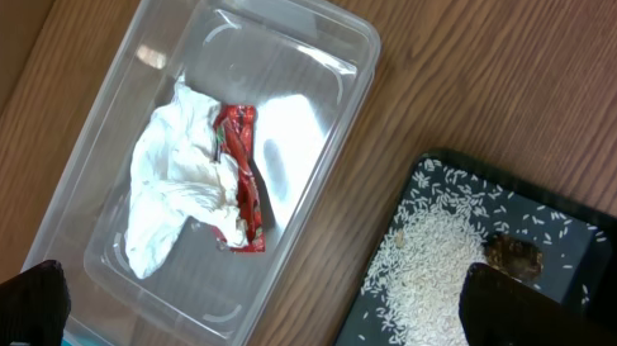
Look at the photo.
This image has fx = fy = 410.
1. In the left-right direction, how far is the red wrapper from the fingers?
left 1.1 inches
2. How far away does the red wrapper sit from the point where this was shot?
around 15.3 inches
